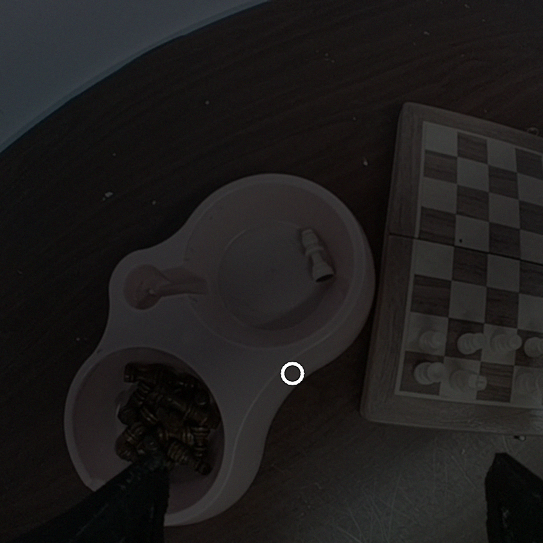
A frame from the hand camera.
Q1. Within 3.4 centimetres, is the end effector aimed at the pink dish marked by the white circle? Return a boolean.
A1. false

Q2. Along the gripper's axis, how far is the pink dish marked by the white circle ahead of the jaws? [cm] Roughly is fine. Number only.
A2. 14

